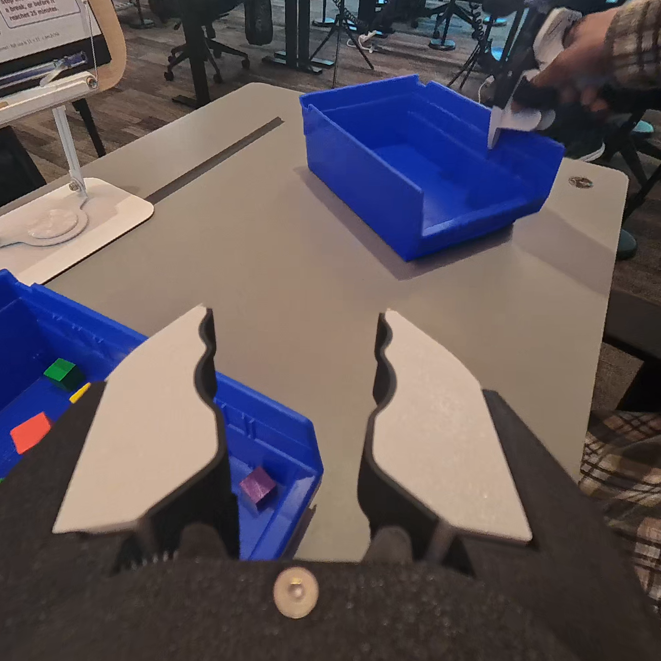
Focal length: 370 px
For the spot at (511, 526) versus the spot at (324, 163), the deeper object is the spot at (324, 163).
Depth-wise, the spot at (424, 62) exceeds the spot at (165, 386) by 319.9 centimeters.
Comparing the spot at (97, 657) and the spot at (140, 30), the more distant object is the spot at (140, 30).
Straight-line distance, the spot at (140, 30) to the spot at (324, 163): 456.3 centimeters.
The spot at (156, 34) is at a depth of 353.6 centimeters.
